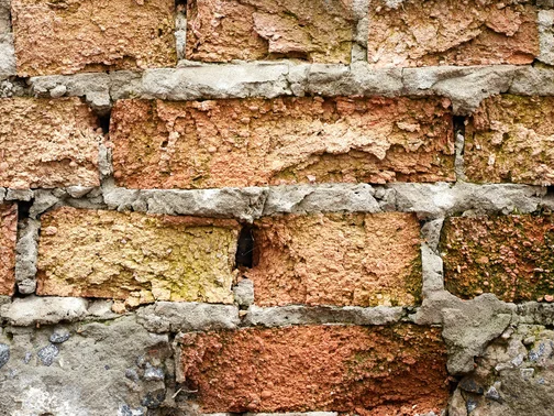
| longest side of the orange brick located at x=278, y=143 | 9.6 inches |
